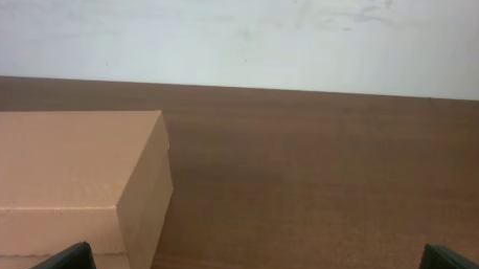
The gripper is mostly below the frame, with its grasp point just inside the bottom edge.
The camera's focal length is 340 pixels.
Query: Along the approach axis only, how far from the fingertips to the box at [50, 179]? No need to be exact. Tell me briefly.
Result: Looks like 128 mm.
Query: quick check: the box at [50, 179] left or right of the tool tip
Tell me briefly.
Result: Left, that's it.
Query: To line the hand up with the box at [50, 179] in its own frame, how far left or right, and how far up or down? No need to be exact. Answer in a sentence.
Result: It's 147 mm left and 54 mm down.
